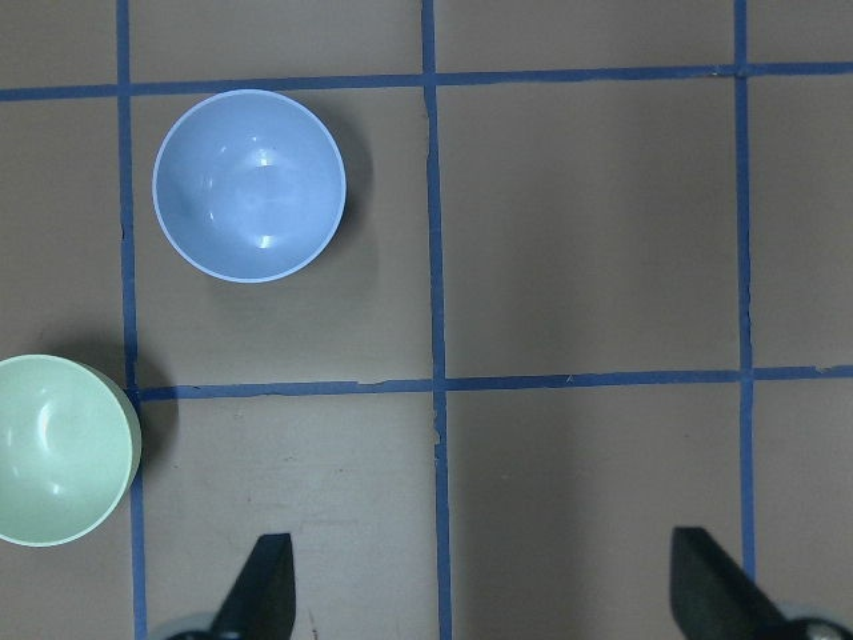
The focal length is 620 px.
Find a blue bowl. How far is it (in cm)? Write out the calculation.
Position in the image: (248, 183)
Edge pixels: (152, 186), (345, 186)
Size in pixels = 345 − 152 = 193 px
Real size ≈ 13.6 cm
Distance = focal length × real size ÷ size in pixels = 620 × 13.6 ÷ 193 = 43.7 cm
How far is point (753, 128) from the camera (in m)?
0.48
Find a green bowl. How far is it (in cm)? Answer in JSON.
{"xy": [52, 451], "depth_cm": 48.2}
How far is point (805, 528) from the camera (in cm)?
48.6
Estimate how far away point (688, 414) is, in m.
0.48
